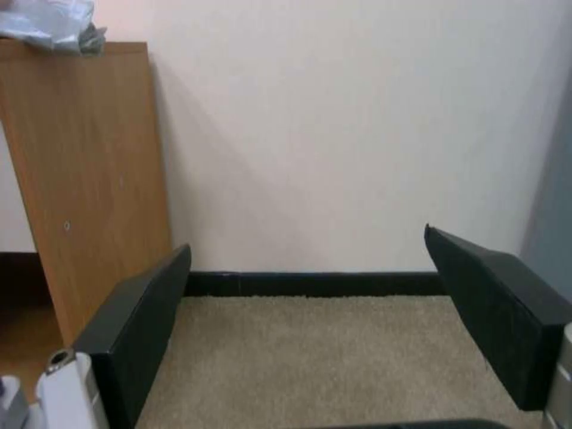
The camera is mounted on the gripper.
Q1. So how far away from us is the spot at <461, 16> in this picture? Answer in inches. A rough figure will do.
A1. 22 inches

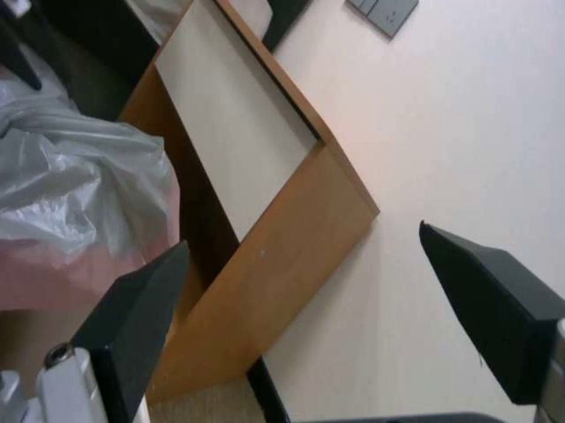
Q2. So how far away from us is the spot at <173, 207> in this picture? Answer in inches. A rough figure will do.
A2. 10 inches

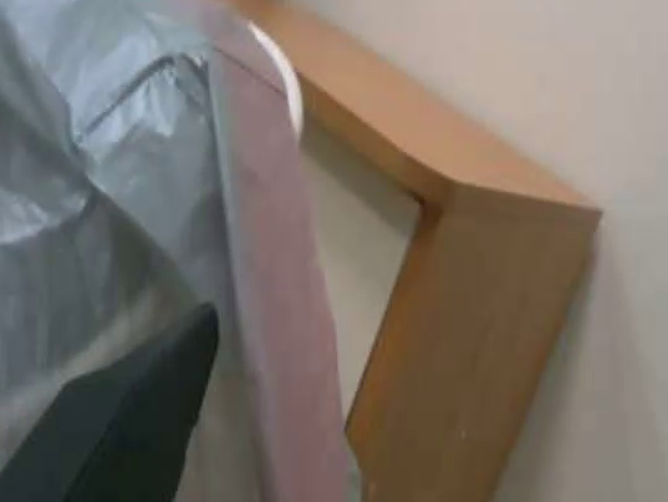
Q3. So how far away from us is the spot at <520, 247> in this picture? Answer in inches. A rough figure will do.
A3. 16 inches

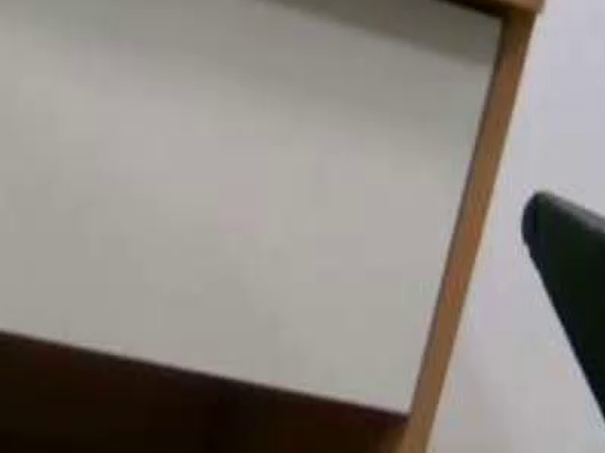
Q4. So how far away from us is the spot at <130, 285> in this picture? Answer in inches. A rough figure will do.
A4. 12 inches

